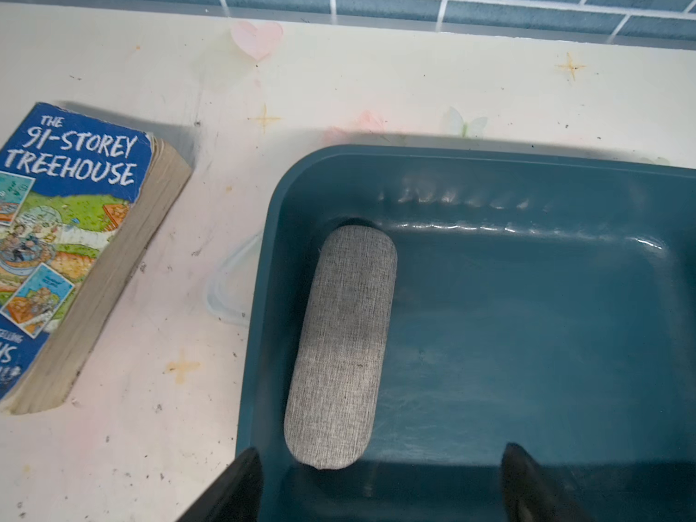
The grey case near (334,387) or the book near (59,215), farther from camera?
Answer:
book
i wonder if the grey case near (334,387) is wider than 0.03 m
Answer yes or no.
Answer:
Yes
how far the grey case near (334,387) from the dark teal storage box near (602,331)
[m]
Answer:
0.221
